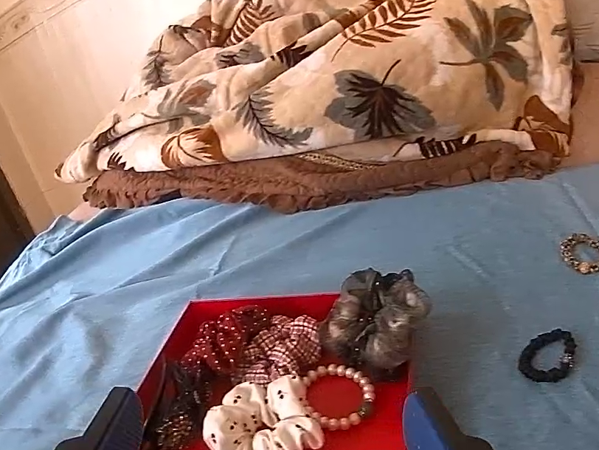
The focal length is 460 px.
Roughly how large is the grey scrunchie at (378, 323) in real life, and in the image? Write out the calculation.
Real span ≈ 8.8 cm
Edge pixels: (354, 366), (398, 272)
Span in pixels = √((398 - 354)² + (366 - 272)²) = 104 px
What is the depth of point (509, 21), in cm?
48.8
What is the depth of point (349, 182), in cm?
64.2
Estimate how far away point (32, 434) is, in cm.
41.3
